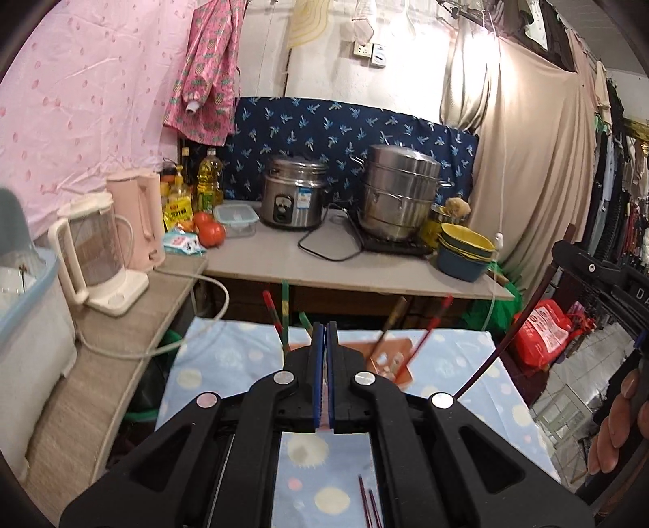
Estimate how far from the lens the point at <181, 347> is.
41.7 cm from the camera.
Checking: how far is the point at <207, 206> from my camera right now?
86.8 cm.
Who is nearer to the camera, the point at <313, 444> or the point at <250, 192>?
The point at <313, 444> is closer to the camera.
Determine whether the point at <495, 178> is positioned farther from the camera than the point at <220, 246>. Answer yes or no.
Yes
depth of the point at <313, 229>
About 97.1 cm from the camera.
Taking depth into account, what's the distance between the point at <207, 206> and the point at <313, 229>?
Roughly 42.8 cm.
